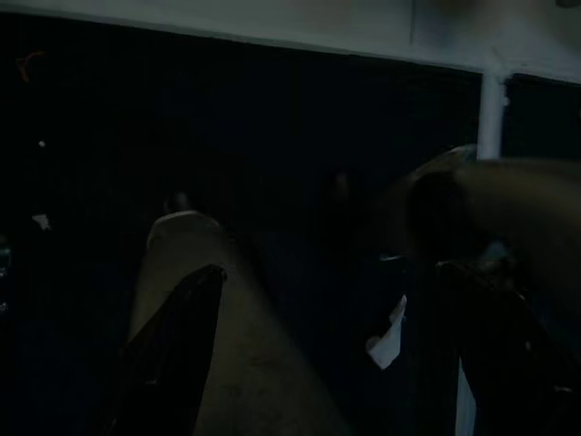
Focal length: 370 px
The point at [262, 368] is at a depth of 11.6 centimetres.
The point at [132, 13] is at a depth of 57.2 centimetres.
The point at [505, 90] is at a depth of 76.9 centimetres.
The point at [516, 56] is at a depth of 78.7 centimetres.
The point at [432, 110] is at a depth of 73.3 centimetres.
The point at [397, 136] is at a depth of 70.6 centimetres.
